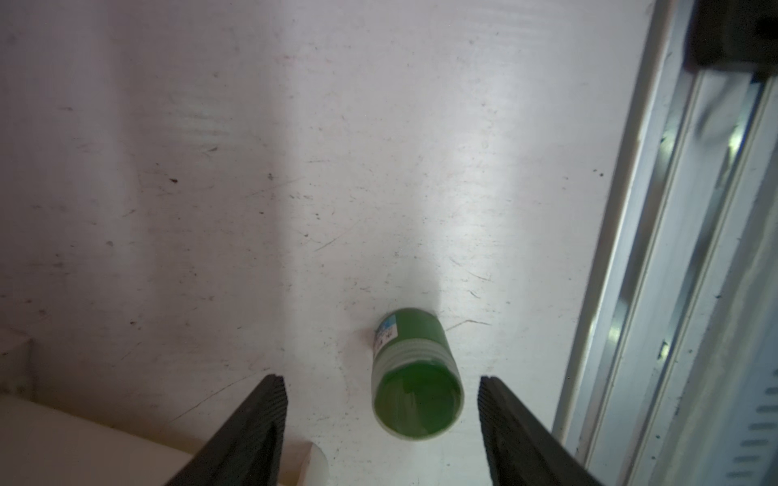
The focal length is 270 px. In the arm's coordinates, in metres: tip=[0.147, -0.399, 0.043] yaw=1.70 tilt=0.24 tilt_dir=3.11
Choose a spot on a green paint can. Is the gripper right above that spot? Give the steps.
Green paint can: pixel (414, 375)
Spot straight below the gripper: (389, 392)
Offset right in the picture: about 0.008 m
Offset up in the picture: about 0.009 m
Picture right, in the arm's axes = (cos(yaw), sin(yaw)) = (cos(1.70), sin(1.70)) = (-0.129, 0.992)
Picture up, in the arm's axes = (-sin(yaw), cos(yaw)) = (-0.992, -0.129)
Move = offset right * picture right + offset up * picture up = 0.008 * (-0.129, 0.992) + 0.009 * (-0.992, -0.129) = (-0.010, 0.007) m
Goal = tip + move = (0.147, -0.399) + (-0.010, 0.007) = (0.137, -0.392) m
Length of the move = sqrt((-0.010)^2 + 0.007^2) = 0.012 m
Lined up (within 0.02 m)? 0.012 < 0.02, so yes
